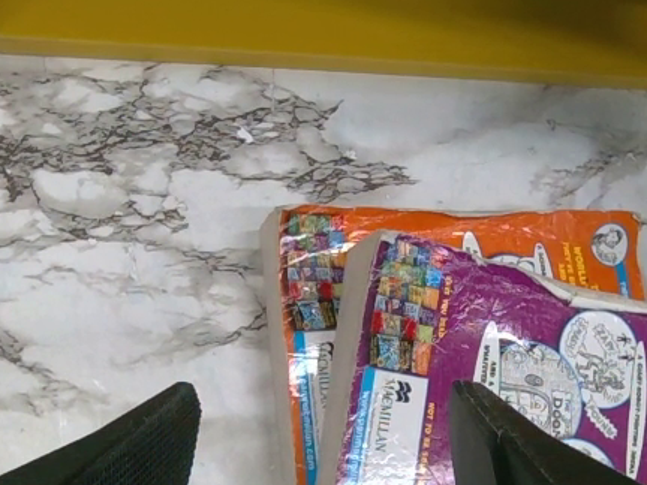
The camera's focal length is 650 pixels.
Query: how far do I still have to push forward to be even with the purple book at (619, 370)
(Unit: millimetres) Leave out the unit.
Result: 85
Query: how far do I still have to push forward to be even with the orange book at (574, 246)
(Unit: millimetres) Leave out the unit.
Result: 160
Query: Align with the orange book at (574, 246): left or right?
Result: right
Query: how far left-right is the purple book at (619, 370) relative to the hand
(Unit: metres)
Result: right 0.128
